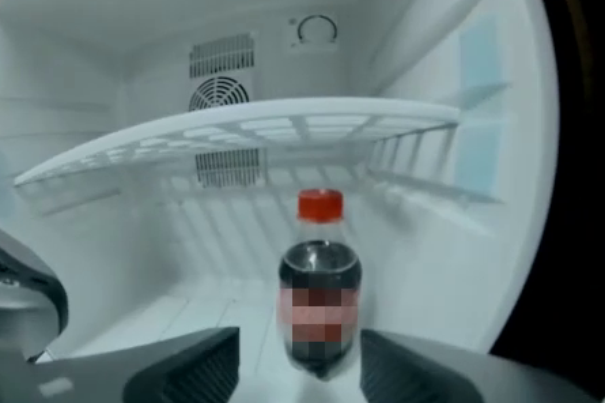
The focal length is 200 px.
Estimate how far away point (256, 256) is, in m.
0.286
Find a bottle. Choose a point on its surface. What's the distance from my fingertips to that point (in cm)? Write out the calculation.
Where the fingertips would meet: pixel (283, 329), depth ≈ 10.7 cm
Bottle: pixel (321, 271), depth ≈ 12.6 cm
Ahead = object depth - fingertip depth = 12.6 - 10.7 = 1.9 cm
Right of the fingertips ≈ 2.3 cm
Down from the fingertips ≈ -2.9 cm
Straight-line distance = sqrt(ahead^2 + right^2 + down^2) = sqrt(1.9^2 + 2.3^2 + (-2.9)^2) = 4.2 cm
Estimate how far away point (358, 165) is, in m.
0.229
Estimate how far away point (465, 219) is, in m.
0.070
